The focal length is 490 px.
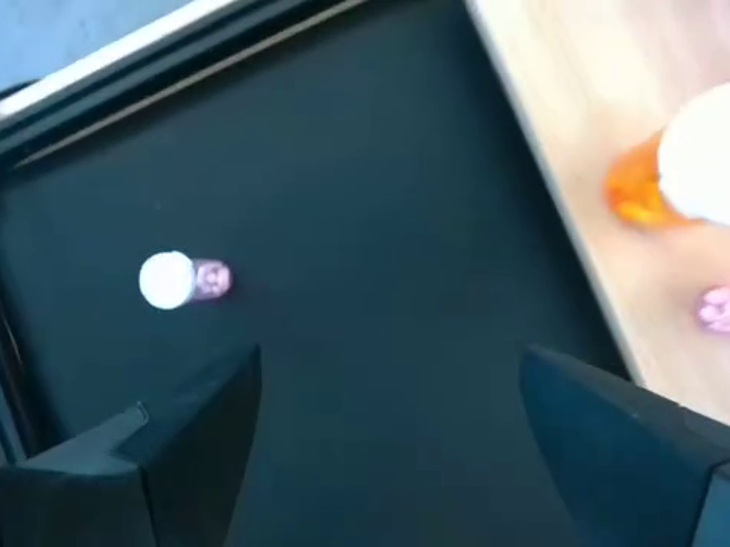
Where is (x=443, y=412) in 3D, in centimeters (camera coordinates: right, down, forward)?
(4.6, 8.2, 29.0)

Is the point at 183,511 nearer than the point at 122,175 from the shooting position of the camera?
Yes

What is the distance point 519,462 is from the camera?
0.938 feet

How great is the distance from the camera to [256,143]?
0.29 meters

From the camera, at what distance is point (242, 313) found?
29.7cm

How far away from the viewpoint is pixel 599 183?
238 mm

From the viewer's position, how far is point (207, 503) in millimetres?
76

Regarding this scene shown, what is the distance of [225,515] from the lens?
0.277 ft

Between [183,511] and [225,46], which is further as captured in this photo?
[225,46]

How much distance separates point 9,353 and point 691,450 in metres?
0.37

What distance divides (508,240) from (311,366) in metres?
0.14

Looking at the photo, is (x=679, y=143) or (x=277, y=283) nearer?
(x=679, y=143)

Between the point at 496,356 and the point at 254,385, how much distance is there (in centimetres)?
21.0

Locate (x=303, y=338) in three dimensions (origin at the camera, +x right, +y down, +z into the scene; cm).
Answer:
(-3.7, 3.9, 29.6)

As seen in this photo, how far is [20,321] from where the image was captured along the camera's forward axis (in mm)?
312

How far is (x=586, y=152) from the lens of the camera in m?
0.24

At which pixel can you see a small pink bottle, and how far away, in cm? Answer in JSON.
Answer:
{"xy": [181, 280], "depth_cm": 23.2}

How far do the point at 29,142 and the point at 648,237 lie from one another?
1.175 ft
